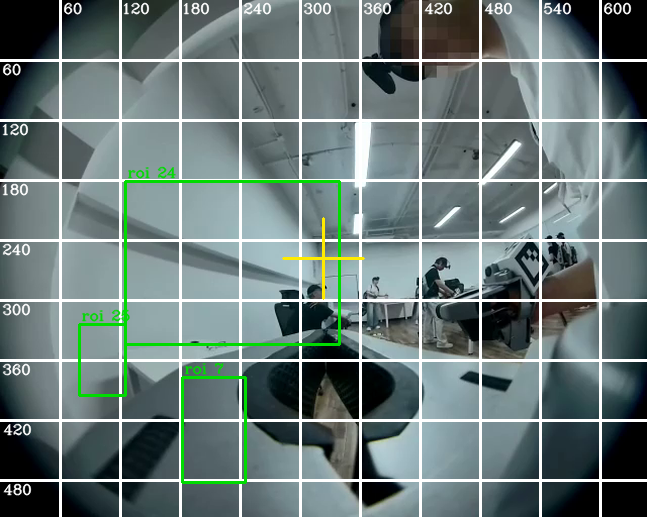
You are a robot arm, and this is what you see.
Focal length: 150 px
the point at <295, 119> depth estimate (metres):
1.66
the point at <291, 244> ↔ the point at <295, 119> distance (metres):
2.24
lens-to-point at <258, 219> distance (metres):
2.01
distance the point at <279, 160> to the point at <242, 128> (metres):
0.72
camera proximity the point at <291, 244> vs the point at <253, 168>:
point at <253, 168>
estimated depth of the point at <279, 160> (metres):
2.09
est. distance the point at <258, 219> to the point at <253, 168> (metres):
0.73
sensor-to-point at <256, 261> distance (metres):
1.91
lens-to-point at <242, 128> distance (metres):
1.49
